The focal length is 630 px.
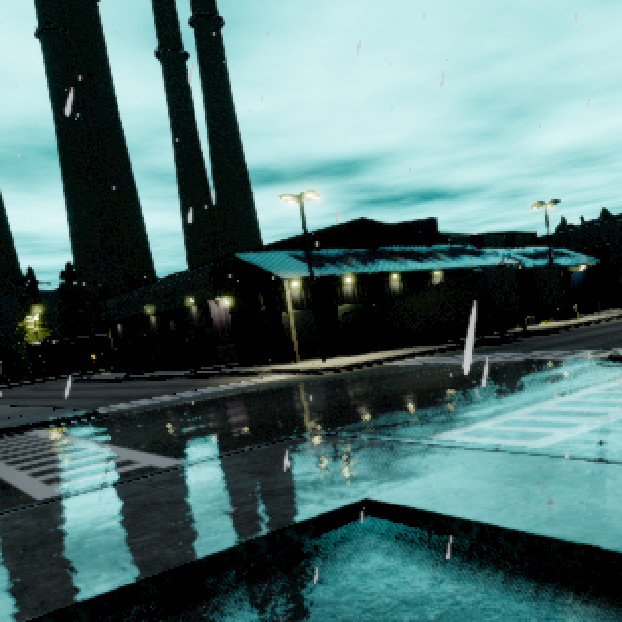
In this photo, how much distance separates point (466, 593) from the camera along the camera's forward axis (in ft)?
18.3

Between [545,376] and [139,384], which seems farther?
[139,384]

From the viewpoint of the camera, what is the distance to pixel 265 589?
6563mm

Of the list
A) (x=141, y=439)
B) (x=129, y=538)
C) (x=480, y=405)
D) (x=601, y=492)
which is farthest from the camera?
(x=141, y=439)

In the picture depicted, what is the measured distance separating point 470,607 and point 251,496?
13.7 feet

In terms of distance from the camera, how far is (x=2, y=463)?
58.1 ft

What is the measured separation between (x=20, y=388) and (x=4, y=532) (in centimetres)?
6977

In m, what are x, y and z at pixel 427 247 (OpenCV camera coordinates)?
(10.38, -5.27, 55.73)

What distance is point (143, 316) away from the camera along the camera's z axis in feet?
204

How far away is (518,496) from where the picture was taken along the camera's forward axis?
6.82 m

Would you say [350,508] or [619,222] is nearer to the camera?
[350,508]

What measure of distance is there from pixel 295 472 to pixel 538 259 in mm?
64598

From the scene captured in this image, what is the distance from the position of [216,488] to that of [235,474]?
802mm

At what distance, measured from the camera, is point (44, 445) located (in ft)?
66.3

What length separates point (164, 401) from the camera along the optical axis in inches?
1173

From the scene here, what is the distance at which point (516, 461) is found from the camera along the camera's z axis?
27.6 feet

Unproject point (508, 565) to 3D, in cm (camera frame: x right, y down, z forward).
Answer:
(203, 264, 604)

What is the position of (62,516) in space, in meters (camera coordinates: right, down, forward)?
(-3.56, 3.04, 9.45)

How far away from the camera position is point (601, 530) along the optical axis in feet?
17.7

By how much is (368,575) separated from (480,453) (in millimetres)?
3481

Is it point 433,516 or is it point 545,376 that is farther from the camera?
point 545,376

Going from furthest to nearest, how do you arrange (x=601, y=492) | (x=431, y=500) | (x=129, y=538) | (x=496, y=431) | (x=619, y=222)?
(x=619, y=222) → (x=496, y=431) → (x=129, y=538) → (x=431, y=500) → (x=601, y=492)

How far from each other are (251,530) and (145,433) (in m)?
13.0
